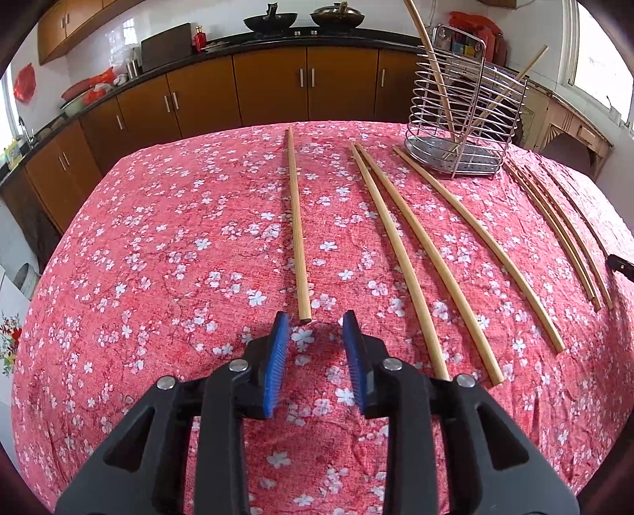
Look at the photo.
What depth would a depth sensor at the camera report for the surface at (368, 111)? Answer in centimetres.
=> Approx. 118.1 centimetres
What depth would a depth sensor at the camera report for the surface at (201, 236)? Answer in centimetres.
=> Approx. 16.9 centimetres
What depth would a depth sensor at the camera report for the surface at (346, 424)? Answer in centimetres.
=> Approx. 9.4 centimetres
What depth would a depth sensor at the camera report for the surface at (188, 406)? Answer in centimetres.
=> Approx. 6.2 centimetres
What depth would a depth sensor at the camera report for the surface at (328, 403)? Answer in centimetres.
=> Approx. 10.1 centimetres
